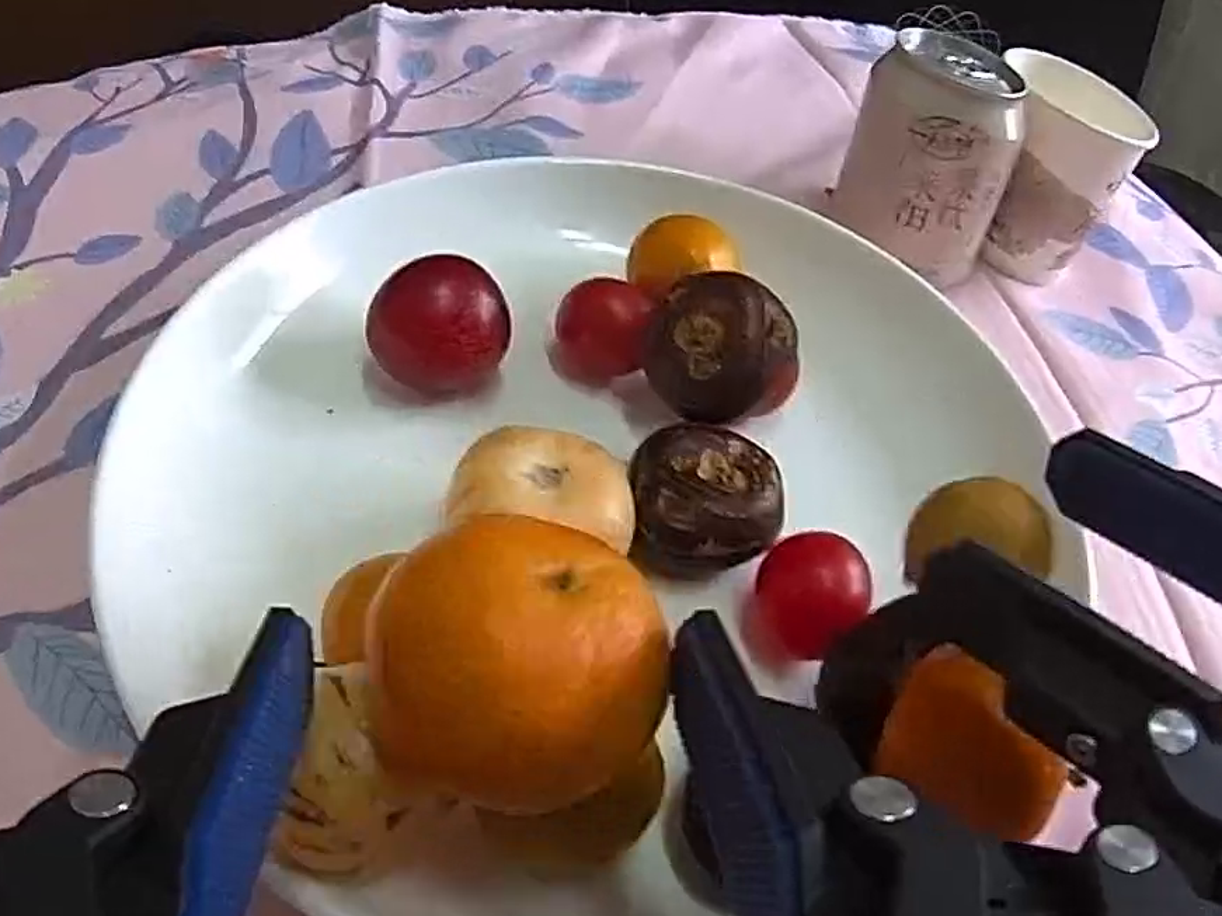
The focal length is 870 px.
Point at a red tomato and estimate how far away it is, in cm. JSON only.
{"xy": [437, 327], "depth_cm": 22.9}
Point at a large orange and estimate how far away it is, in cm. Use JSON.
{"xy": [515, 644], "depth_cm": 10.8}
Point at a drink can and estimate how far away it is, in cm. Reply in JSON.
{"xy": [936, 143], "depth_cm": 26.3}
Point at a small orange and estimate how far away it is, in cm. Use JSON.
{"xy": [943, 738], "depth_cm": 12.4}
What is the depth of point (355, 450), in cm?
23.6
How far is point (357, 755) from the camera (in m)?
0.135
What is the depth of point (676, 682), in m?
0.112
